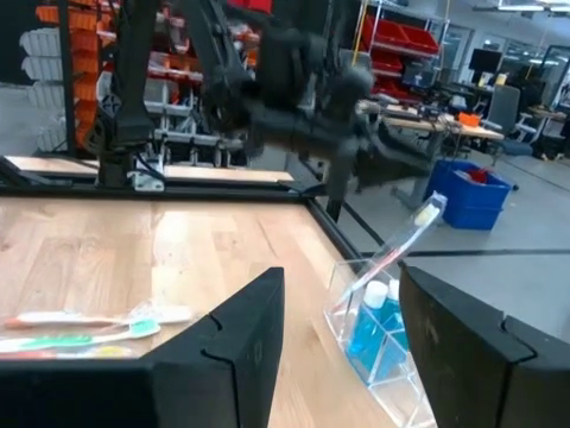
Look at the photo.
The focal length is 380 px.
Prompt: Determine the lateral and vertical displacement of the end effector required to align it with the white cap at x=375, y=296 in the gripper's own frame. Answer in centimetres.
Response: right: 6.5 centimetres; down: 16.9 centimetres

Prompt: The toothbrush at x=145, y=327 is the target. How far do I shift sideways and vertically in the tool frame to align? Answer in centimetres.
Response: left: 18.7 centimetres; down: 20.7 centimetres

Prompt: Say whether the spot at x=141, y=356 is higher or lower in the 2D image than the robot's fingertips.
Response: lower

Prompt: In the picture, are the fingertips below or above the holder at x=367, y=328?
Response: above

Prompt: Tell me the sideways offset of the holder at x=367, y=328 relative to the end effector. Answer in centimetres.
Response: right: 5.7 centimetres

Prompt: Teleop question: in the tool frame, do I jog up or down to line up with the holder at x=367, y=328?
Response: down

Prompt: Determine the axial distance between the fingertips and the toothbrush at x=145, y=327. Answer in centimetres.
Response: approximately 25.5 centimetres

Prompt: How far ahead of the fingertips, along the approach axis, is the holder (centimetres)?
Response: approximately 24.9 centimetres

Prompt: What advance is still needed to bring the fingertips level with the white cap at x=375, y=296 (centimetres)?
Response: approximately 25.9 centimetres

